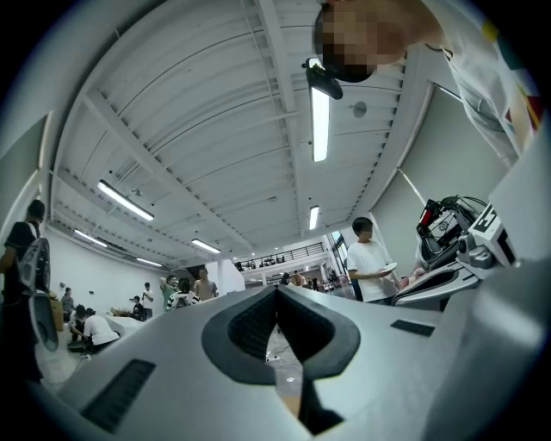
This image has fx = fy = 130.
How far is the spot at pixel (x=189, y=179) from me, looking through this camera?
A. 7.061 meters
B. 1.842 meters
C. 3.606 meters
B
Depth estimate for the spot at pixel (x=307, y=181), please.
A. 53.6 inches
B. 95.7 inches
B
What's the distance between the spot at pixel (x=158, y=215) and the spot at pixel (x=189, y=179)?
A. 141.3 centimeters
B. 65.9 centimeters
A
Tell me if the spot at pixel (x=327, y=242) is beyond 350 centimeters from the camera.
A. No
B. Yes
B
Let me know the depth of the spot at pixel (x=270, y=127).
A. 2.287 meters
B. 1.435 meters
B
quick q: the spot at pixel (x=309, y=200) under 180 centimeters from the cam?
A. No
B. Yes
A
